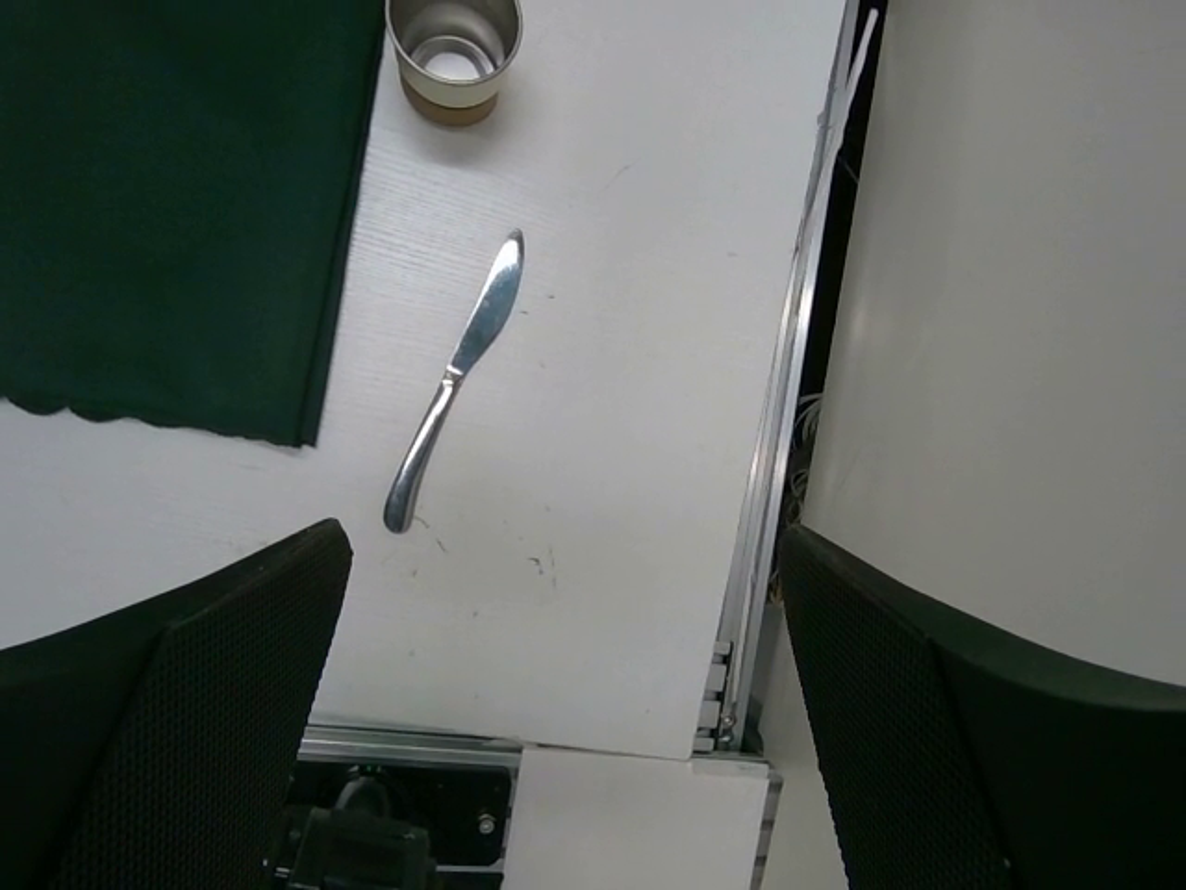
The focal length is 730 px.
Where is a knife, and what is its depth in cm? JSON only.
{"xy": [501, 292], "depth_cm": 50.7}
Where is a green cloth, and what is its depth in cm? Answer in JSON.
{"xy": [182, 139], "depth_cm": 45.6}
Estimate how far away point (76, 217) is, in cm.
44.6
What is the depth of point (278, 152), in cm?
46.8
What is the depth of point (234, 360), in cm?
46.7
